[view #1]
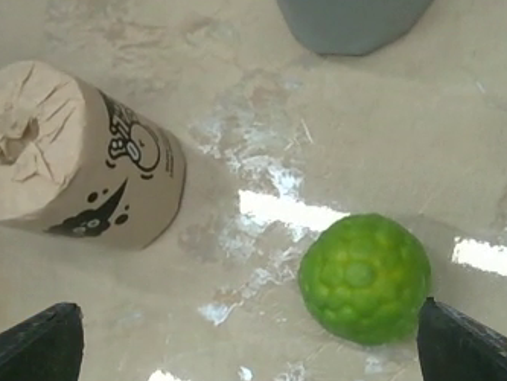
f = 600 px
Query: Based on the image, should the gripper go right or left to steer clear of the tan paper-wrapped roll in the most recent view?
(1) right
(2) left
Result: 1
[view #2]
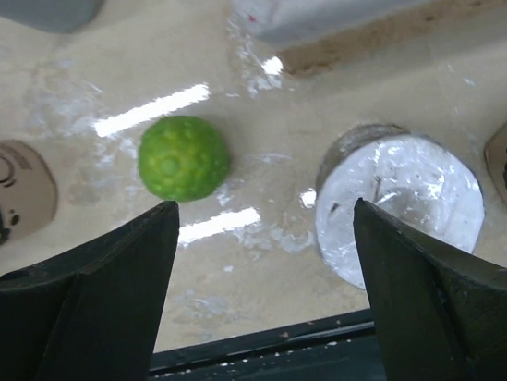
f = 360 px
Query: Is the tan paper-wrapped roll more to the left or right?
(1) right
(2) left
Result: 2
